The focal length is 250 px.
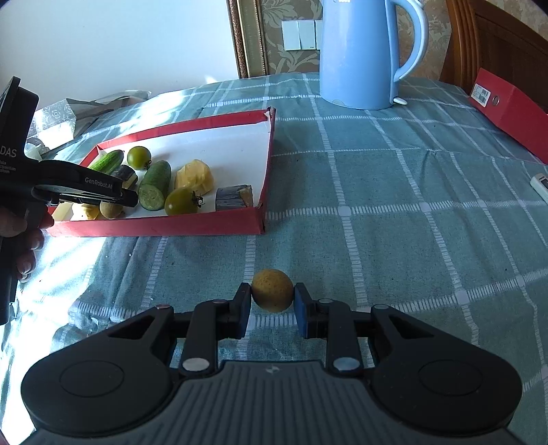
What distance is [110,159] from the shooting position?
32.0 cm

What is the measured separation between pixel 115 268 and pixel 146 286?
0.049 metres

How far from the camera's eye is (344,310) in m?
0.087

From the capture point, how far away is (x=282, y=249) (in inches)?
8.61

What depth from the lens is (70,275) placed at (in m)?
0.221

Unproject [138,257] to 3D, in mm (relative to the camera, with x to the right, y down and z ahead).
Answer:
(-131, 29, 228)

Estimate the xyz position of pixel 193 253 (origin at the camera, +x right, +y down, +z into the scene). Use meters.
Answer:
(-0.072, 0.023, 0.226)

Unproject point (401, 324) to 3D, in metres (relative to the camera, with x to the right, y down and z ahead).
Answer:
(0.044, 0.033, 0.075)

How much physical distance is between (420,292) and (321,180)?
0.157 m

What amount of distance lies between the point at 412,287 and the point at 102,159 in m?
0.418

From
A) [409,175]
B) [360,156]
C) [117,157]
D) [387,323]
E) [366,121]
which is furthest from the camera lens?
[366,121]

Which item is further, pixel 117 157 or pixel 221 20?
pixel 221 20

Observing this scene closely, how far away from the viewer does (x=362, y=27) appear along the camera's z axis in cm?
29.6

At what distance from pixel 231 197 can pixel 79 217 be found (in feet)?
0.784

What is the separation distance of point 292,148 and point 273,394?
1.015 feet

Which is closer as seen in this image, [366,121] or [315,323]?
[315,323]

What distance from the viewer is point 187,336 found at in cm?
6.9

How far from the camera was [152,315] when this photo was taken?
79mm

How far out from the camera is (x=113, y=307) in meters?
0.192

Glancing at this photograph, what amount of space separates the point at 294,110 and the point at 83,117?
0.565m

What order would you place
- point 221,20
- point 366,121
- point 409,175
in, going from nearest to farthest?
point 409,175 < point 366,121 < point 221,20

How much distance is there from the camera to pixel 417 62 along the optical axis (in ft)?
0.980

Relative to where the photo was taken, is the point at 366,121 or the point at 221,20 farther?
the point at 221,20
